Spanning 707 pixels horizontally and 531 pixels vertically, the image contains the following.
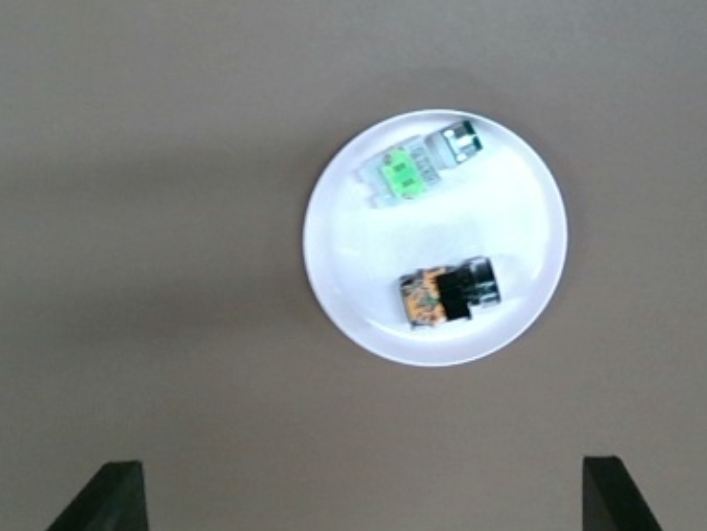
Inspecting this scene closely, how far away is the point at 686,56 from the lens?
1.623ft

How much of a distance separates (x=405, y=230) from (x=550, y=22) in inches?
7.00

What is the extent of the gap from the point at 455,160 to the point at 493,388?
181 mm

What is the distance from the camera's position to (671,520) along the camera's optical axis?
58.9 cm

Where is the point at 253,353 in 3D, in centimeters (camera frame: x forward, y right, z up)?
(55.8, -7.2, -6.4)

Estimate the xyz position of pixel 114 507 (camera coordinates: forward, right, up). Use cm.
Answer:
(14.1, -4.3, -4.3)

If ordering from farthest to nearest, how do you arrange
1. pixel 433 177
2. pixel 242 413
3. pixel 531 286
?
1. pixel 242 413
2. pixel 531 286
3. pixel 433 177

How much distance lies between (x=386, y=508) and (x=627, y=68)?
377mm

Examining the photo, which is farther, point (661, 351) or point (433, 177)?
point (661, 351)

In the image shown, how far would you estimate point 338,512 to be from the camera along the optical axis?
0.590 m

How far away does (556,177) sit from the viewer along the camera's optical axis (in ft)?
1.704

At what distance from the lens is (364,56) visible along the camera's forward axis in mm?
499

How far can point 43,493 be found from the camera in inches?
23.17

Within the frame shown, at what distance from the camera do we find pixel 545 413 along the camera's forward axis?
567mm

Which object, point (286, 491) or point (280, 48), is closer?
point (280, 48)

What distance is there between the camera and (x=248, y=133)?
515 mm

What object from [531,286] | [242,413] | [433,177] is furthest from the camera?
[242,413]

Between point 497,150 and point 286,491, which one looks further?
point 286,491

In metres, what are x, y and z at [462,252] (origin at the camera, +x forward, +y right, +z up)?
(0.535, 0.080, 0.010)

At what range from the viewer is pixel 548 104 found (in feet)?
1.660

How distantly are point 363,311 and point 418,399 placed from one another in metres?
0.082

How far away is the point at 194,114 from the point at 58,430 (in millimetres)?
257

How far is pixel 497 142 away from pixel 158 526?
1.267 feet
